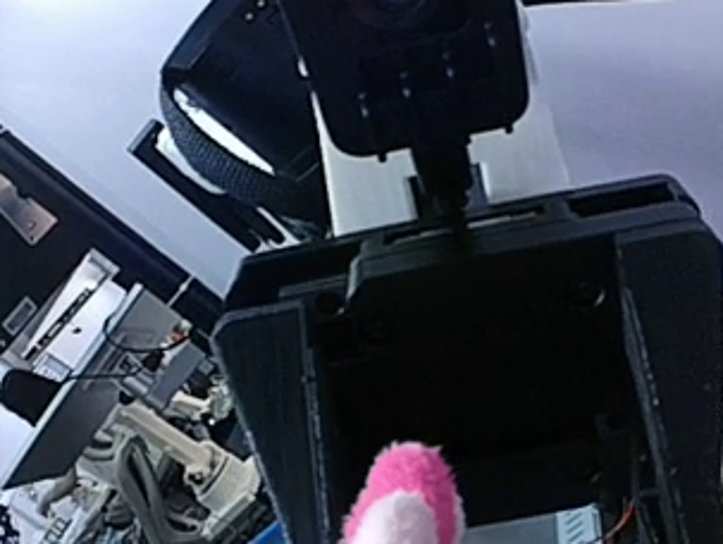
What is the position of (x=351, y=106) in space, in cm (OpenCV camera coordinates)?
(-0.2, -2.7, 13.3)

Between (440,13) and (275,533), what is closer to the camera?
(440,13)

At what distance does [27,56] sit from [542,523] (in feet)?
2.144

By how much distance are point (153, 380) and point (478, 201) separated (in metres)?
0.908

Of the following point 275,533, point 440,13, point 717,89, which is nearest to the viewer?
point 440,13

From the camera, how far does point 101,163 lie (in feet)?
2.560

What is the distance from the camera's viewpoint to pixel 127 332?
3.227 ft

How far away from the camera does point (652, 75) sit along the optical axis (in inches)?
25.93

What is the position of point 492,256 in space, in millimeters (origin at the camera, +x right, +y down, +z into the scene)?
(24, -3, 150)

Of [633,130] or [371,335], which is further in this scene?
[633,130]

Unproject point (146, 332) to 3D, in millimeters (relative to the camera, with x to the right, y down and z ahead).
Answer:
(-267, 74, 993)

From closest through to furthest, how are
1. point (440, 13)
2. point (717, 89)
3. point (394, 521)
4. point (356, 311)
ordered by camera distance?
point (394, 521)
point (440, 13)
point (356, 311)
point (717, 89)

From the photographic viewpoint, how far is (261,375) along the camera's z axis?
148 millimetres

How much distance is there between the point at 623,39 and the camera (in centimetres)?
65.1

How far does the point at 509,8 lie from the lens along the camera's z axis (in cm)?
12.2

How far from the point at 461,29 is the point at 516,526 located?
2.148 feet

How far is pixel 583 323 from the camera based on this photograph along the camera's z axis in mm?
157

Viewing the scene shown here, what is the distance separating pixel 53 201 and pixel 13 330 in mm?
183

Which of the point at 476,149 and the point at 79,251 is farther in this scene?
the point at 79,251

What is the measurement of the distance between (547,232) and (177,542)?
2619 mm

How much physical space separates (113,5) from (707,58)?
0.533m

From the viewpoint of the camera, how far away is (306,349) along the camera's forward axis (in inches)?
5.87

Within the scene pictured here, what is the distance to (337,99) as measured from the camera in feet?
0.432
